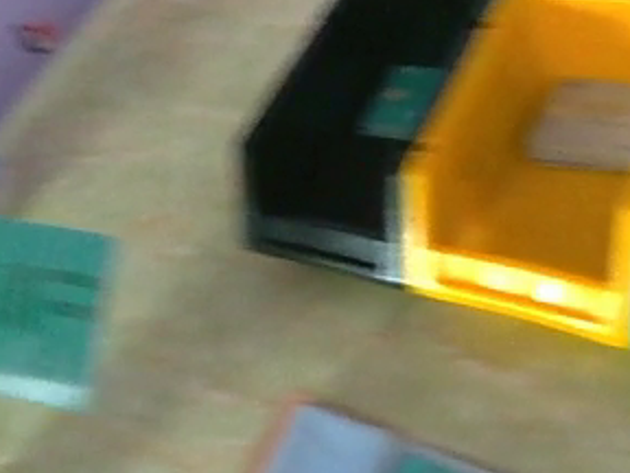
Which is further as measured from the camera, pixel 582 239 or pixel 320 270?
pixel 320 270

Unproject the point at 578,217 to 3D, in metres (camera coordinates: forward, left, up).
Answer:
(0.460, -0.144, 0.010)

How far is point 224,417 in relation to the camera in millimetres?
497

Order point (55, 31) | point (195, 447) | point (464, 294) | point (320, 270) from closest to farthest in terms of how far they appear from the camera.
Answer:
point (464, 294) < point (195, 447) < point (320, 270) < point (55, 31)

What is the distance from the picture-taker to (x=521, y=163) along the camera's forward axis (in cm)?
49.7

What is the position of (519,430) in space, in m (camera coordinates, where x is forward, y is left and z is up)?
(0.416, -0.100, -0.094)

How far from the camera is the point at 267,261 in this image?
0.55 metres

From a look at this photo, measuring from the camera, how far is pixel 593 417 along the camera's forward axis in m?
0.40

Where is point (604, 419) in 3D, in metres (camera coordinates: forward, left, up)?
(0.401, -0.137, -0.086)

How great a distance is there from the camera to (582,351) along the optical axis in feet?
1.39

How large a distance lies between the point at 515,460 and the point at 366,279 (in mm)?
144

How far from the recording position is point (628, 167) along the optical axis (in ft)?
1.50

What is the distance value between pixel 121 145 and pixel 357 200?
0.796 ft

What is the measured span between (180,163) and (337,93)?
152 millimetres

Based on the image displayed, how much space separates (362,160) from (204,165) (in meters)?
0.14

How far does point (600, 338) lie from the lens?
394 millimetres

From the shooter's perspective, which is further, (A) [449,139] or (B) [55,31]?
(B) [55,31]

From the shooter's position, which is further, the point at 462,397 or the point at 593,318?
the point at 462,397

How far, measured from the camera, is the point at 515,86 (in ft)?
1.60

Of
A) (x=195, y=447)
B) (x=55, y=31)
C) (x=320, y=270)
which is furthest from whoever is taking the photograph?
(x=55, y=31)

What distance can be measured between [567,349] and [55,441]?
1.041 ft

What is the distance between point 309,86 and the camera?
534 mm

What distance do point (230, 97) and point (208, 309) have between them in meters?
0.19
